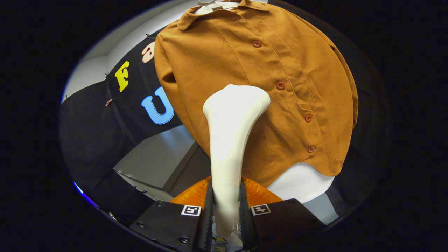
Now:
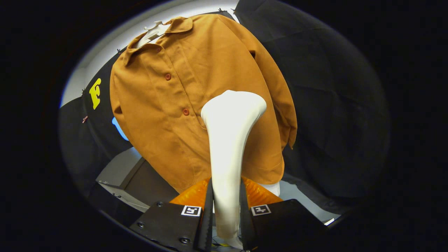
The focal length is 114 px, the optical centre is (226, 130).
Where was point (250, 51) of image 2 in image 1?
[331, 47]
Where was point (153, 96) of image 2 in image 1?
[235, 61]
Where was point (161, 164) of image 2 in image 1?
hidden
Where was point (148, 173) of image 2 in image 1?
[201, 162]
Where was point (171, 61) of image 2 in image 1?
[257, 30]
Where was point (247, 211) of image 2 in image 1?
on the gripper
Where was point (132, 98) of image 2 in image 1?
[196, 62]
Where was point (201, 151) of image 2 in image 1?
[287, 136]
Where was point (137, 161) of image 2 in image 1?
[189, 146]
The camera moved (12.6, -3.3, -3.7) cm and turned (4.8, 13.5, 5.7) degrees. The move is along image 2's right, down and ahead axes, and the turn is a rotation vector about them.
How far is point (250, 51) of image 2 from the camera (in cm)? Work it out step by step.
In image 1: (331, 47)
Lens distortion: too large to triangulate
Estimated depth ≈ 18.5 cm
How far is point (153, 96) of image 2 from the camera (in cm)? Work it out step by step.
In image 1: (235, 61)
Lens distortion: too large to triangulate
Estimated depth ≈ 21.3 cm
